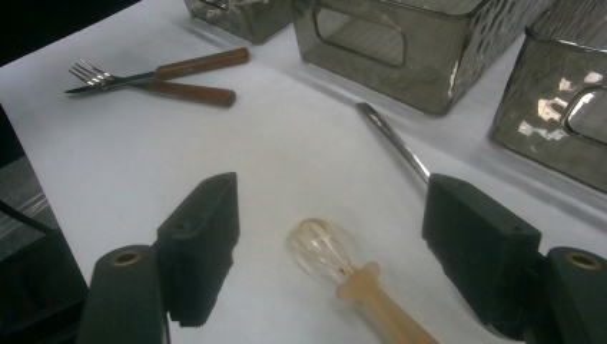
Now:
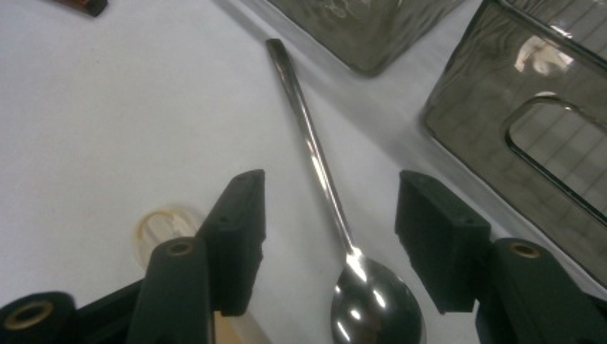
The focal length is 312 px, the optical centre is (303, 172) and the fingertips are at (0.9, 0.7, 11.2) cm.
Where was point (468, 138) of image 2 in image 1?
[536, 142]
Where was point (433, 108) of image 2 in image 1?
[498, 127]
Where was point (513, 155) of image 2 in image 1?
[582, 142]
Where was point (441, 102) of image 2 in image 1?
[505, 121]
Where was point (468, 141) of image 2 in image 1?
[536, 144]
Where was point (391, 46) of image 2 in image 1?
[454, 91]
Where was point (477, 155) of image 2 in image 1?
[547, 153]
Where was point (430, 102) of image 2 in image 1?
[495, 122]
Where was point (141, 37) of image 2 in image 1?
[263, 115]
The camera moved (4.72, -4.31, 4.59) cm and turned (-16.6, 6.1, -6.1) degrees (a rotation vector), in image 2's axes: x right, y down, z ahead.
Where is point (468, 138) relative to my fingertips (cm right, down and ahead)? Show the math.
Match in image 1: (536, 142)
Lens distortion: small
Corrected for the turn = (536, 142) rotated by (16.6, -6.1, 6.1) degrees = (506, 75)
Shift in y = 75 − 138 = -63 px
Pixels from centre = 75 − 172 = -97 px
Depth = (focal length × move down − pixels from centre × move ahead) / shift = (312 × (-4.31) − (-97) × 4.59) / (-63) = (-1344.72 − (-445.23)) / (-63) = -899.49 / (-63) = 14.3 cm
Right of the camera = (x − centre x) × depth / focal length = (468 − 303) × 14.3 / 312 = 7.6 cm
Down from the camera = (y − centre y) × depth / focal length = (138 − 172) × 14.3 / 312 = -1.6 cm
From the fingertips = (right, down, depth) − fingertips = (7.6, -1.6, 14.3) − (0.9, 0.7, 11.2) = (6.7, -2.3, 3.1) cm
Between the fingers? no
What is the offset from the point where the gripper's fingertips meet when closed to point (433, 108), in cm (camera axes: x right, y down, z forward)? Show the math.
Match in image 1: (498, 127)
Lens distortion: small
Corrected for the turn = (498, 127) rotated by (16.6, -6.1, 6.1) degrees = (476, 55)
Shift in y = 55 − 108 = -53 px
Pixels from centre = 55 − 172 = -117 px
Depth = (focal length × move down − pixels from centre × move ahead) / shift = (312 × (-4.31) − (-117) × 4.59) / (-53) = (-1344.72 − (-537.03)) / (-53) = -807.69 / (-53) = 15.2 cm
Right of the camera = (x − centre x) × depth / focal length = (433 − 303) × 15.2 / 312 = 6.3 cm
Down from the camera = (y − centre y) × depth / focal length = (108 − 172) × 15.2 / 312 = -3.1 cm
From the fingertips = (right, down, depth) − fingertips = (6.3, -3.1, 15.2) − (0.9, 0.7, 11.2) = (5.4, -3.8, 4.0) cm
Between the fingers? no
